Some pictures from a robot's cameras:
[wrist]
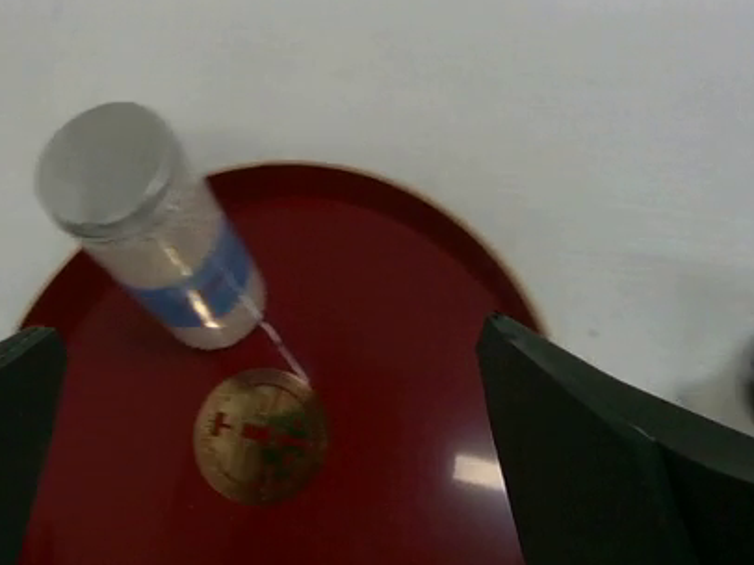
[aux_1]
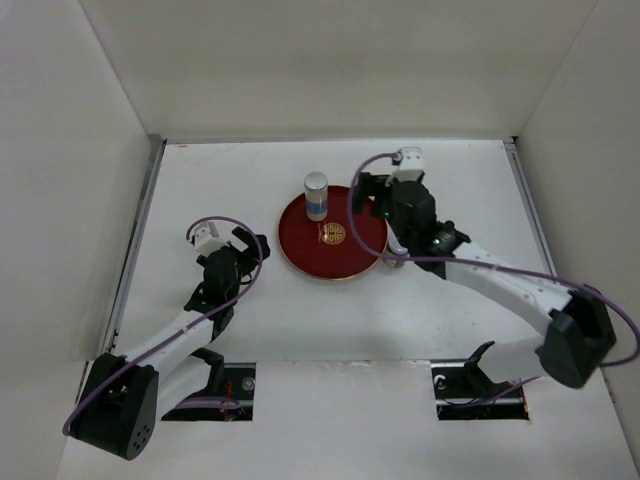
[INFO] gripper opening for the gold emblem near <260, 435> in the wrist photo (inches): 2.8
